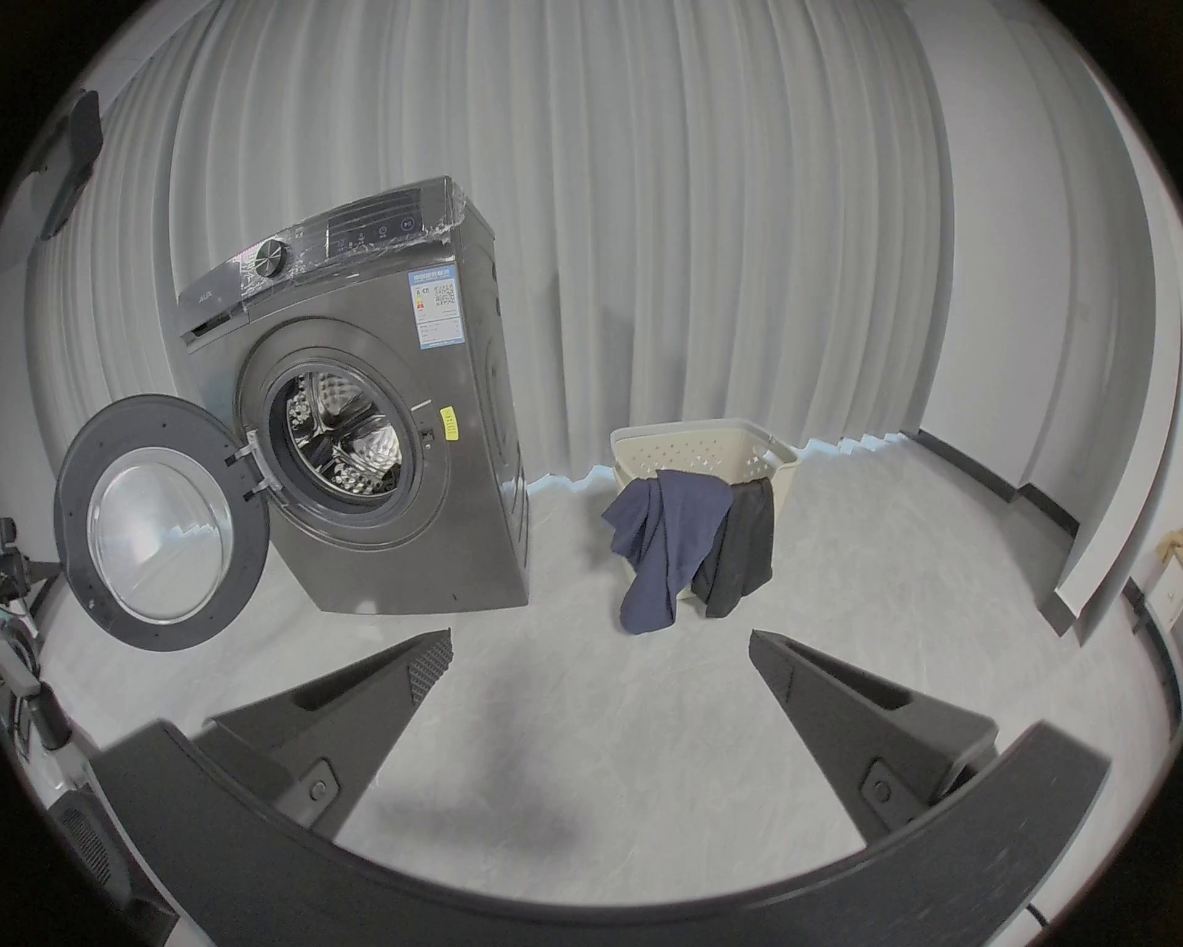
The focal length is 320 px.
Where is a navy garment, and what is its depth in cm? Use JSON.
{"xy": [667, 518], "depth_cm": 52.3}
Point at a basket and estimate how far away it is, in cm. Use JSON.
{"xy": [737, 452], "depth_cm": 80.4}
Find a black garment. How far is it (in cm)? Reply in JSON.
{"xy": [737, 563], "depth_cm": 58.9}
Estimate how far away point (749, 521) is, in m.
0.567
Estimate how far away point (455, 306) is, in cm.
39.1
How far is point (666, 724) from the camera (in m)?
0.486
